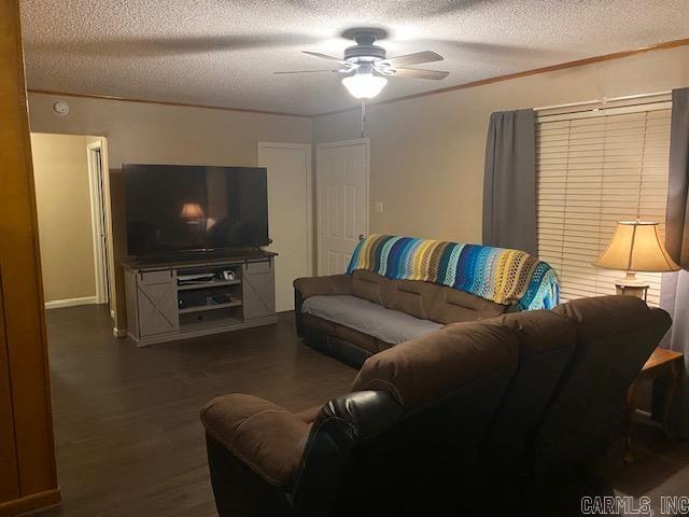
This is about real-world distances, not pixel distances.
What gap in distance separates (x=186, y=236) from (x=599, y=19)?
13.4ft

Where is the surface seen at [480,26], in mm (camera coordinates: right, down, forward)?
(751, -1279, 2914)

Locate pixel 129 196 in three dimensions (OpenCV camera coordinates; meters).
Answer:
(-2.05, -0.59, 5.05)

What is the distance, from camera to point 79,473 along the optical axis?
9.29 ft

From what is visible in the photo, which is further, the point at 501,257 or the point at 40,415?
the point at 501,257

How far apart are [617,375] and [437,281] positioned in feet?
7.04

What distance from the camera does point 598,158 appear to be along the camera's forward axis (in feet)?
12.1

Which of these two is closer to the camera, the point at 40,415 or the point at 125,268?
the point at 40,415

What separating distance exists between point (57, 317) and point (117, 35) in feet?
14.0

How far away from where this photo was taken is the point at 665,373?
9.89ft

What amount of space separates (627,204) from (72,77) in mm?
4247

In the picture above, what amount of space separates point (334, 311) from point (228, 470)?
264 cm

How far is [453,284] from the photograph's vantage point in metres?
4.22

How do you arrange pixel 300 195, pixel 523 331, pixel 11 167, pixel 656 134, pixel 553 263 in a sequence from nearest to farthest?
pixel 523 331, pixel 11 167, pixel 656 134, pixel 553 263, pixel 300 195

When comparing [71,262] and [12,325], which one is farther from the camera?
[71,262]

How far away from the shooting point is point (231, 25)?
2865 millimetres

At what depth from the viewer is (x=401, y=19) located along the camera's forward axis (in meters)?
2.81

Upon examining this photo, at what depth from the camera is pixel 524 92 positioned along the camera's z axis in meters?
4.12

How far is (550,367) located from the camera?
6.36 ft

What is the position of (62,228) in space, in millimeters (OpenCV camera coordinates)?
(-3535, -372, 6641)

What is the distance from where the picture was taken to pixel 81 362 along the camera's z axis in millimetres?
4617

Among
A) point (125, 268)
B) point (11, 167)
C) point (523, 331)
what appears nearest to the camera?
point (523, 331)

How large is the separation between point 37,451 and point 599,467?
2778 mm
